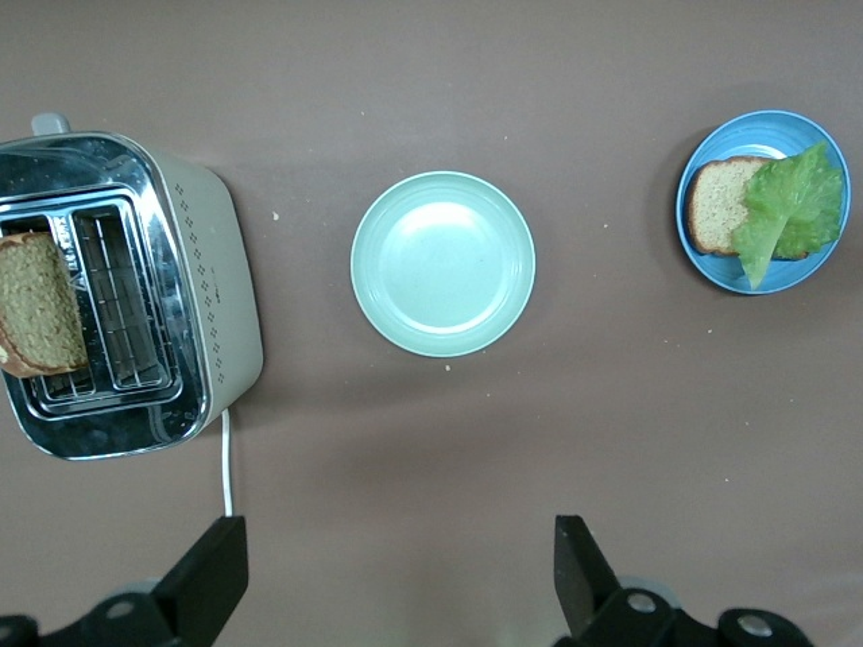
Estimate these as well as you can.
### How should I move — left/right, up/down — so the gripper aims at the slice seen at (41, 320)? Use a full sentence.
The gripper is lined up with the slice seen at (41, 320) once it moves 28.1 centimeters left and 5.0 centimeters up.

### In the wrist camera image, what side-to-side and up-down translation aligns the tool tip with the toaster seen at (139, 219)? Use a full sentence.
To point right at the toaster, I need to shift 21.1 centimeters left and 12.4 centimeters up.

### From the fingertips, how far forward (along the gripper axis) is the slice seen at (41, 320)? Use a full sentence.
In the pointing direction, the distance still to close between the jaws and the slice seen at (41, 320) is 22.2 centimeters.

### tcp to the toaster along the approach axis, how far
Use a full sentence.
Counting only the direction the gripper points, the toaster is ahead of the jaw tips by 23.3 centimeters.

